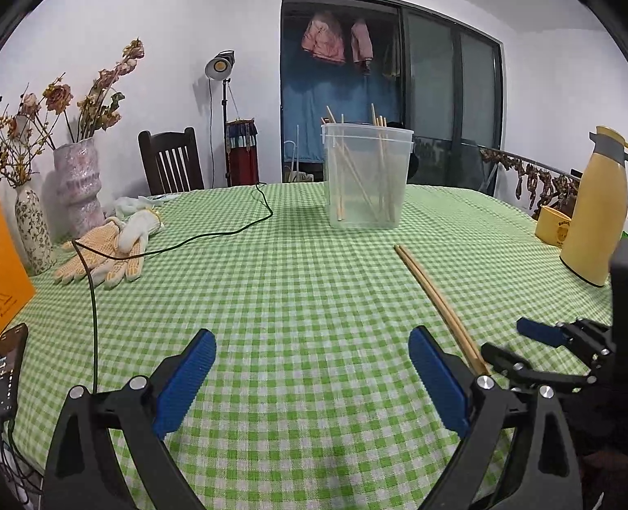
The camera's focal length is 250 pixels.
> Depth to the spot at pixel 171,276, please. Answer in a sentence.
I'd say 29.2 centimeters.
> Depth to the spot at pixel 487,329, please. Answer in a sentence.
I'd say 20.6 centimeters.
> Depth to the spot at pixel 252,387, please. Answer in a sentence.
I'd say 16.4 centimeters.
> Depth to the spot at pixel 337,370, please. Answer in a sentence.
I'd say 17.9 centimeters.
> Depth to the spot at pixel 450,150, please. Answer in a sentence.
I'd say 212.1 centimeters.
